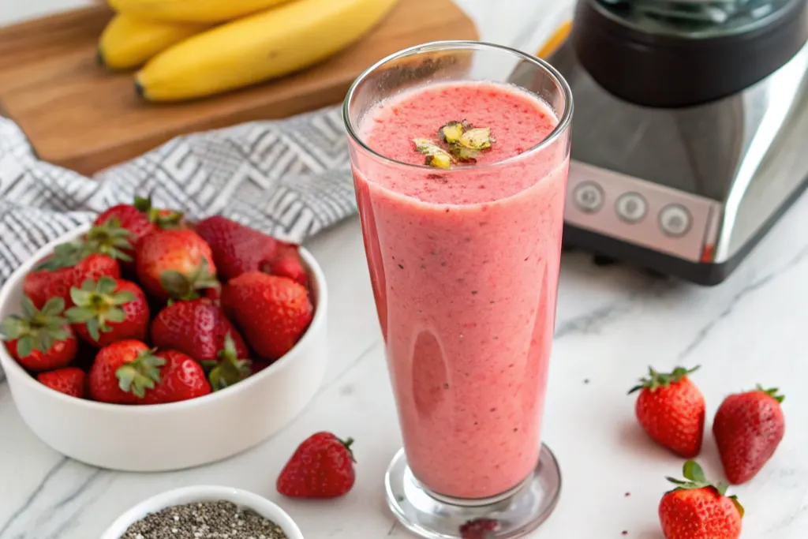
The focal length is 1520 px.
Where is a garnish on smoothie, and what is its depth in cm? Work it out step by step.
Position in the image: (455, 144)
Endpoints: (415, 150), (491, 136)
Apparent size = sqrt((491 - 415)**2 + (150 - 136)**2) = 77 px
Physical size ~ 2.6 cm
Depth = focal length * physical size / apparent size = 1520 * 2.6 / 77 = 51.3 cm
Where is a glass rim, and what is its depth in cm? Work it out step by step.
Position in the image: (466, 45)
Endpoints: (343, 100), (571, 97)
Apparent size = sqrt((571 - 343)**2 + (100 - 97)**2) = 228 px
Physical size ~ 7.9 cm
Depth = focal length * physical size / apparent size = 1520 * 7.9 / 228 = 52.7 cm
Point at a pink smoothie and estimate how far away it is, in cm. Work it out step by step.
Position in the image: (466, 279)
Endpoints: (457, 82), (473, 496)
Apparent size = sqrt((473 - 457)**2 + (496 - 82)**2) = 414 px
Physical size ~ 14.6 cm
Depth = focal length * physical size / apparent size = 1520 * 14.6 / 414 = 53.6 cm
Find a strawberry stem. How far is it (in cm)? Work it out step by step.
Position in the image: (700, 482)
Endpoints: (665, 477), (742, 507)
Apparent size = sqrt((742 - 665)**2 + (507 - 477)**2) = 83 px
Physical size ~ 3.2 cm
Depth = focal length * physical size / apparent size = 1520 * 3.2 / 83 = 58.6 cm
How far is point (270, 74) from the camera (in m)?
0.822
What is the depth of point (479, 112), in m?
0.536
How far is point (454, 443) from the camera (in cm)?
58.3
